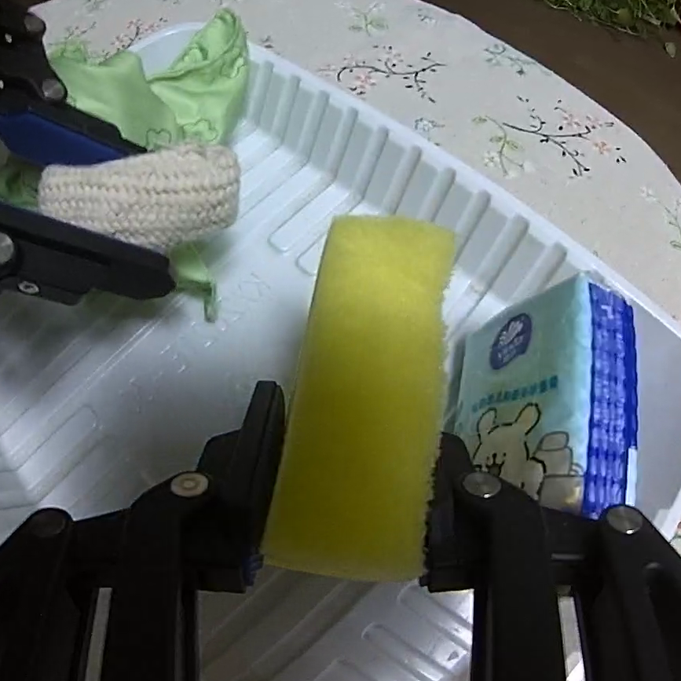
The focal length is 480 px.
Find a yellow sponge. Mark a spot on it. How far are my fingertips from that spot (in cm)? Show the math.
Where the fingertips would meet: at (335, 407), depth ≈ 12.9 cm
Yellow sponge: at (371, 389), depth ≈ 8.6 cm
Ahead = object depth - fingertip depth = 8.6 - 12.9 = -4.3 cm
Right of the fingertips ≈ 0.6 cm
Down from the fingertips ≈ -1.6 cm
Straight-line distance = √(ahead² + right² + down²) = √((-4.3)² + 0.6² + (-1.6)²) = 4.6 cm
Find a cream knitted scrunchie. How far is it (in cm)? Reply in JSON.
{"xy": [166, 198], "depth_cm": 11.9}
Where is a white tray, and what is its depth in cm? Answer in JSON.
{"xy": [70, 407], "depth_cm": 14.2}
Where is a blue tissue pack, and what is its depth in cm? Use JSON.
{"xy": [546, 410], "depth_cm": 9.8}
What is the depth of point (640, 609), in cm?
4.5
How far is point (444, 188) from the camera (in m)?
0.162
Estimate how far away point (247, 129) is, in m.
0.204
